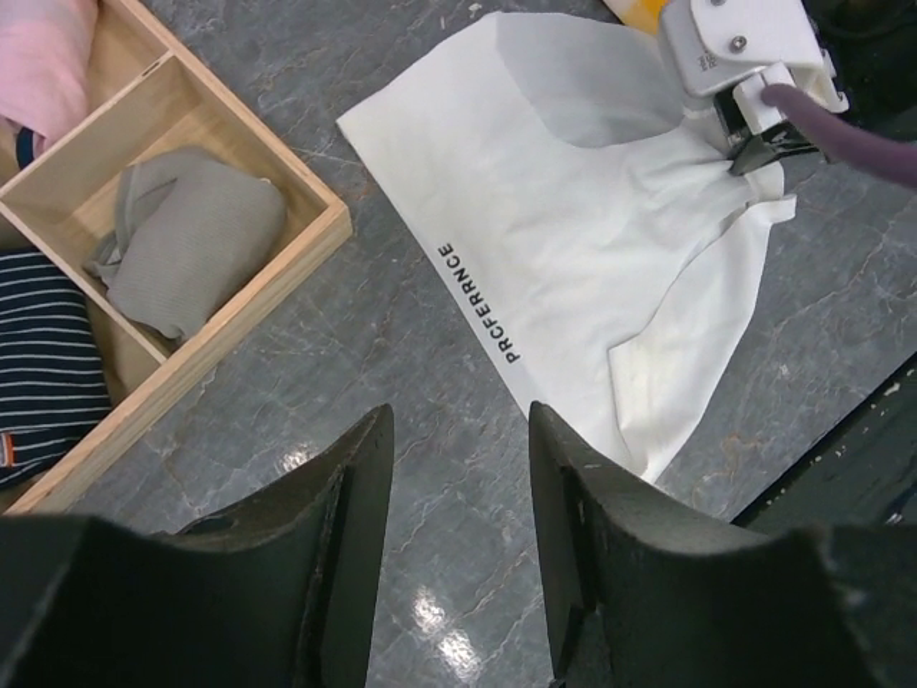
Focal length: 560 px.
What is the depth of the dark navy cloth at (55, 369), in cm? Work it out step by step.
Real size ~ 9.1 cm
Edge pixels: (55, 267), (55, 462)
Size in pixels = 462 - 267 = 195 px
Depth = focal length * real size / size in pixels = 560 * 9.1 / 195 = 26.1 cm
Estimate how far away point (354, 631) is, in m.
0.096
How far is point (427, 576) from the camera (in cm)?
31.9
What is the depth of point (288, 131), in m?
0.324
